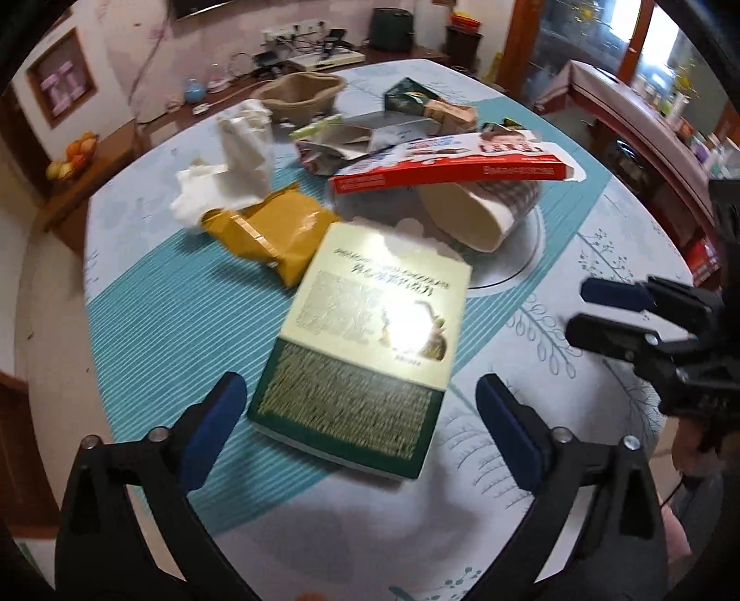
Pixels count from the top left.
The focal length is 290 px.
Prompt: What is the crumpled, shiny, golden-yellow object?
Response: An empty-looking wrapper.

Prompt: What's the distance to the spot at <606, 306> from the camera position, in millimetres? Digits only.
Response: 136

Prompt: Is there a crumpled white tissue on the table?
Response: Yes, a crumpled white tissue is on the table.

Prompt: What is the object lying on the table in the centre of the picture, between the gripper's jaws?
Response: A chocolate box.

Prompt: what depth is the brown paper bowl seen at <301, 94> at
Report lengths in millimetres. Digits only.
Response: 315

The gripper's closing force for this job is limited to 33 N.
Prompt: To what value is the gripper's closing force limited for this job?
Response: The gripper's closing force is limited to 33 N.

